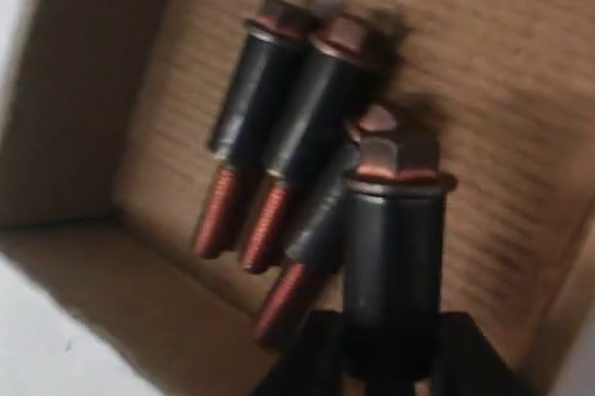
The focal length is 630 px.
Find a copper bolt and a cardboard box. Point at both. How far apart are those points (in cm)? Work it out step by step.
Copper bolt: pixel (225, 209), depth ≈ 17.4 cm
Cardboard box: pixel (572, 23), depth ≈ 14.2 cm
Offset in the image plane ≈ 9.7 cm
Depth offset = 17.4 - 14.2 = 3.2 cm
Total distance = √(offset in the image plane² + depth offset²) = √(9.7² + 3.2²) = 10.2 cm
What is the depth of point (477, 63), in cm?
15.2
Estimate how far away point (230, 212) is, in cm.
17.5
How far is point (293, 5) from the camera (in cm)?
16.4
